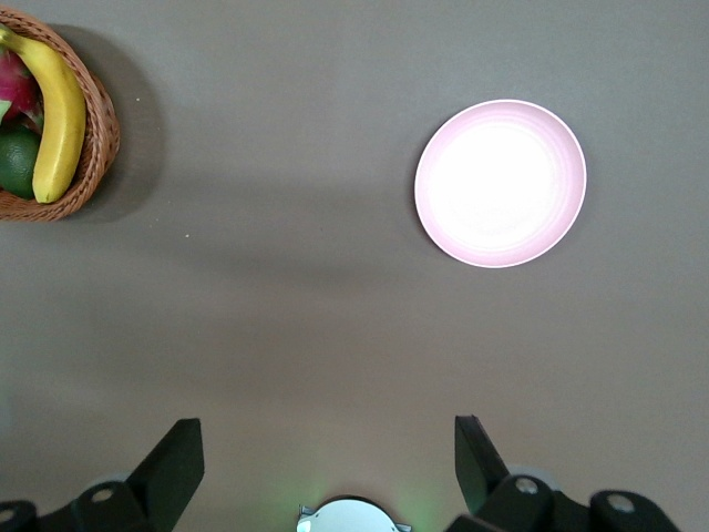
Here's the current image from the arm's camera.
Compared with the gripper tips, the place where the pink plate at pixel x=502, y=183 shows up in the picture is higher.
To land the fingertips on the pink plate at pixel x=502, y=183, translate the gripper 18.6 cm to the right, 11.9 cm up and 35.7 cm forward.
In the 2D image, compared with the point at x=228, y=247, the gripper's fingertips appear lower.
